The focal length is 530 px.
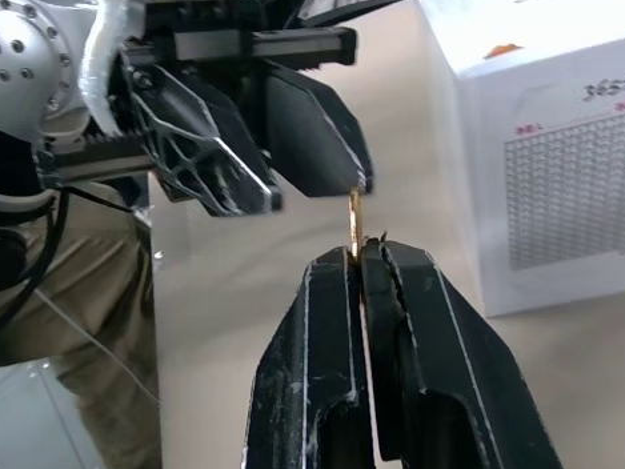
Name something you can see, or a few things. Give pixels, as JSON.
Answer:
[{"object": "small shiny gold coin", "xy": [352, 213]}]

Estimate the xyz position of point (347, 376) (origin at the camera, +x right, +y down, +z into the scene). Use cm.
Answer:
(0.4, 1.7, 6.4)

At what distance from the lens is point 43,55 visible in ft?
0.78

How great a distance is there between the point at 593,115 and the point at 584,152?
0.72 inches

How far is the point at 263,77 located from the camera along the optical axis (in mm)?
166

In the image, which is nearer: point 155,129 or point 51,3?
point 155,129

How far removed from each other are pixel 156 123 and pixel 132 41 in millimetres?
37

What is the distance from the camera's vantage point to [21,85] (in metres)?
0.25

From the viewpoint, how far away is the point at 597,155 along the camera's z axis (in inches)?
9.62

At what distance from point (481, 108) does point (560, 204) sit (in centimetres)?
6.7

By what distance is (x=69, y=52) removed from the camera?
23.9 centimetres

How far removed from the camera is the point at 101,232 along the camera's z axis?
75.6 centimetres

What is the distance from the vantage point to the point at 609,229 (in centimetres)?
26.8

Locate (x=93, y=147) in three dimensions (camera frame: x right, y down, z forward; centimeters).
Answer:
(-8.2, -3.3, 19.7)

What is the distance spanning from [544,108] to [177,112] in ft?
0.55

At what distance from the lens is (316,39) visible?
19.3 centimetres

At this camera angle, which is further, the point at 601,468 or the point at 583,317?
the point at 583,317

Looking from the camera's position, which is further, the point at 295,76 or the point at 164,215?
the point at 164,215
